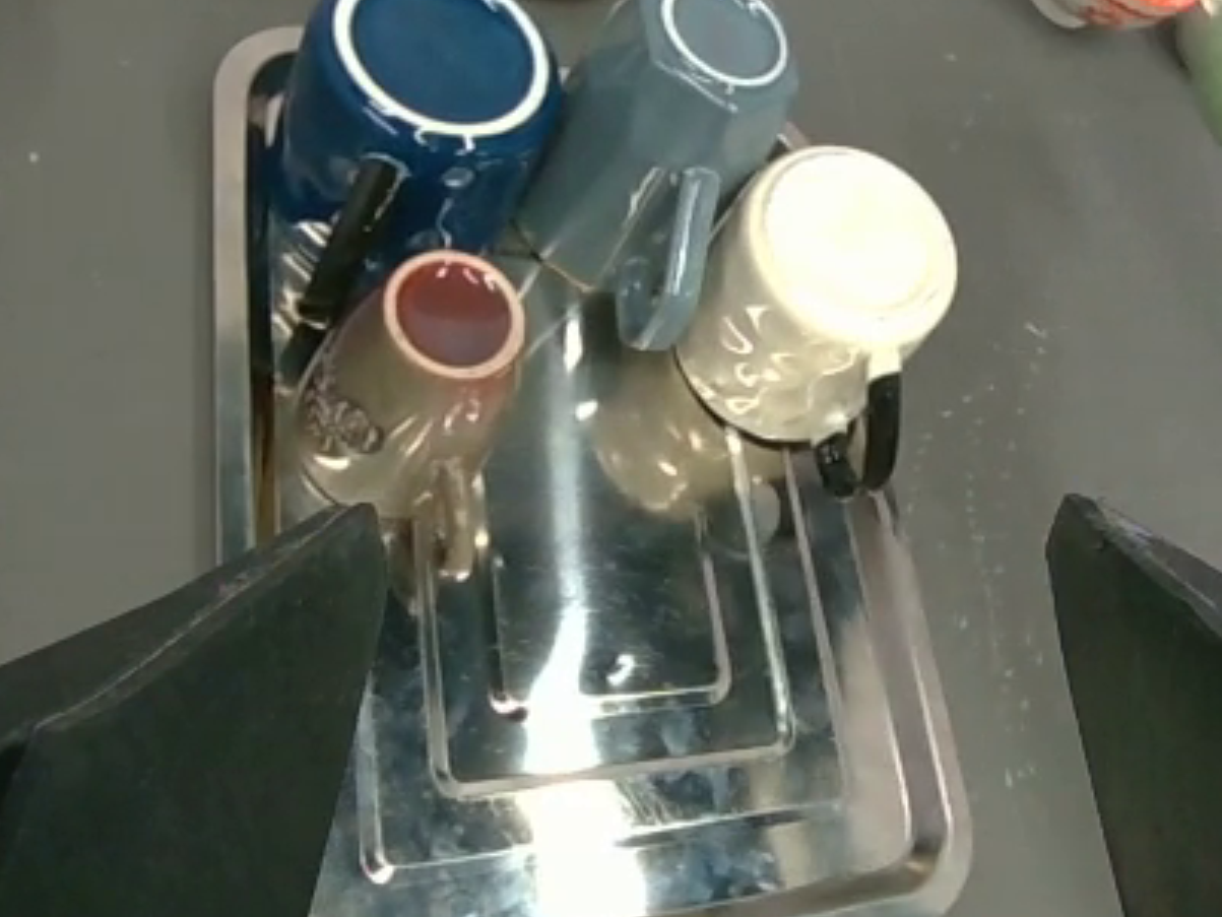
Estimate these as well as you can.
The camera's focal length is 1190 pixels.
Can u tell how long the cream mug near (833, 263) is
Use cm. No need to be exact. 12 centimeters
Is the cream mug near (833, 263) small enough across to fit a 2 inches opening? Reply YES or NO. NO
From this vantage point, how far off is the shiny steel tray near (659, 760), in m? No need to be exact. 0.40 meters
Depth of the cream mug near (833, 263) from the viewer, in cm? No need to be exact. 41 centimeters
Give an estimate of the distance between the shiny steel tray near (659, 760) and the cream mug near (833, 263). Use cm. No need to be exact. 18 centimeters
